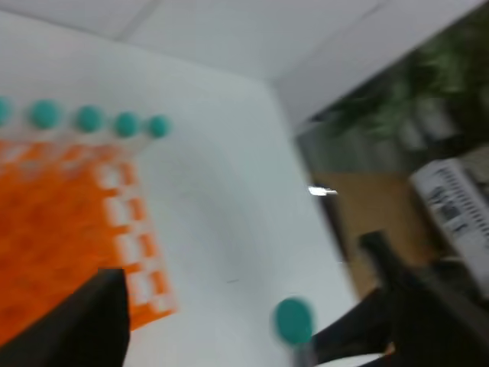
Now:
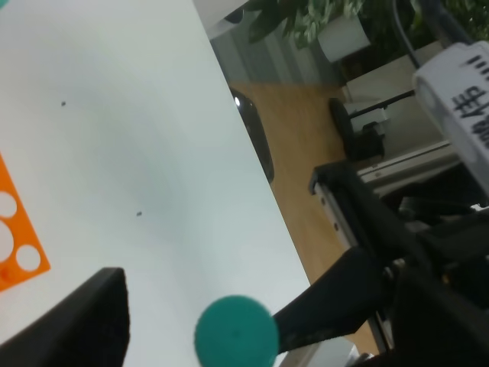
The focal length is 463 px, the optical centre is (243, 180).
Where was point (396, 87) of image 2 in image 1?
out of view
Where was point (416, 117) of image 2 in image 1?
out of view
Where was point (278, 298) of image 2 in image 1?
out of view
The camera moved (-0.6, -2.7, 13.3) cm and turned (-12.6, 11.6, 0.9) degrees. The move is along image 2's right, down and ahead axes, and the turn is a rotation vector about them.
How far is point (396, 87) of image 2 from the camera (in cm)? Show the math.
Same point in image 1: out of view, so can't triangulate
Depth ≈ 464.0 cm
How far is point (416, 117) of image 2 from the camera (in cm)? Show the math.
Same point in image 1: out of view, so can't triangulate
Depth ≈ 453.1 cm
